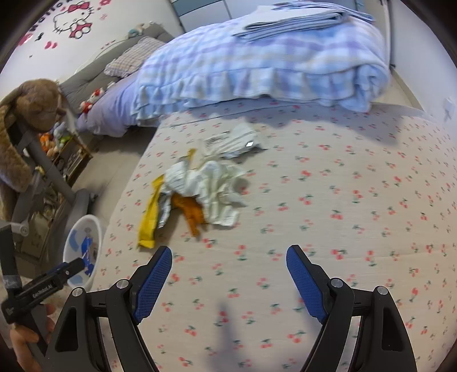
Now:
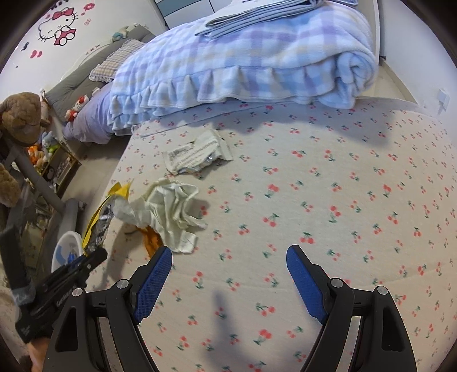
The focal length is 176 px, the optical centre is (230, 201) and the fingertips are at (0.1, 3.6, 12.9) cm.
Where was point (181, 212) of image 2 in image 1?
[227, 187]
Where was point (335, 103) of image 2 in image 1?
[353, 107]
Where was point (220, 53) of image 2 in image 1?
[257, 55]
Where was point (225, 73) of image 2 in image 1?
[262, 73]
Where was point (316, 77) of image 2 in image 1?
[339, 84]
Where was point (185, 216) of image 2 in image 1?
[230, 192]
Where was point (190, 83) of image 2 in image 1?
[227, 79]
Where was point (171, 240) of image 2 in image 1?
[213, 213]
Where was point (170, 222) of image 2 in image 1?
[216, 196]
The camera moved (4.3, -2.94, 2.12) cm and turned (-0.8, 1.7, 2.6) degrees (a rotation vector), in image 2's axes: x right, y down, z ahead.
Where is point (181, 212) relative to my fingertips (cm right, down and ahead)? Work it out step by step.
Same point in image 1: (227, 187)
Lens distortion: small
Corrected for the turn = (227, 187) rotated by (0.8, -1.7, -2.6) degrees = (221, 185)
Parallax in x = 221 - 181 = 40 px
Pixels from centre = 221 - 230 = -9 px
Depth = (focal length * move right - pixels from centre * move ahead) / parallax = (176 * 4.3 - (-9) * 2.12) / 40 = (756.8 - (-19.08)) / 40 = 775.88 / 40 = 19.4 cm
Right of the camera = (x - centre x) * depth / focal length = (181 - 230) * 19.4 / 176 = -5.4 cm
Down from the camera = (y - centre y) * depth / focal length = (212 - 201) * 19.4 / 176 = 1.2 cm
Offset = (right, down, depth) - fingertips = (-5.4, 1.2, 19.4) - (0.1, 3.6, 12.9) = (-5.5, -2.4, 6.5) cm
Between the fingers? no
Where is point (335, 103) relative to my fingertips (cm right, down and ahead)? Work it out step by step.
Same point in image 1: (353, 107)
Lens distortion: too large to triangulate
Depth by eye ~ 20.3 cm
Right of the camera ~ 16.1 cm
Down from the camera ~ -14.9 cm
Offset = (right, down, depth) - fingertips = (16.1, -14.9, 20.3) - (0.1, 3.6, 12.9) = (16.0, -18.5, 7.4) cm
Between the fingers? no
